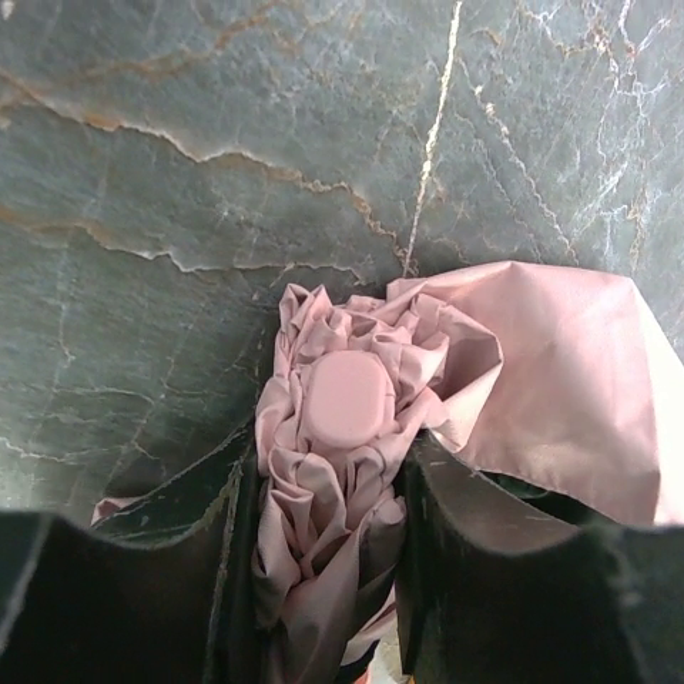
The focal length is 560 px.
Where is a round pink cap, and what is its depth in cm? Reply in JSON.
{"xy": [351, 391], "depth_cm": 11.0}
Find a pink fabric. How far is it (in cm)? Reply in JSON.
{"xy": [594, 413], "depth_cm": 12.2}
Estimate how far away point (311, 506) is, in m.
0.100
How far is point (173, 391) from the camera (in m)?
0.126
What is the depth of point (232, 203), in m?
0.106
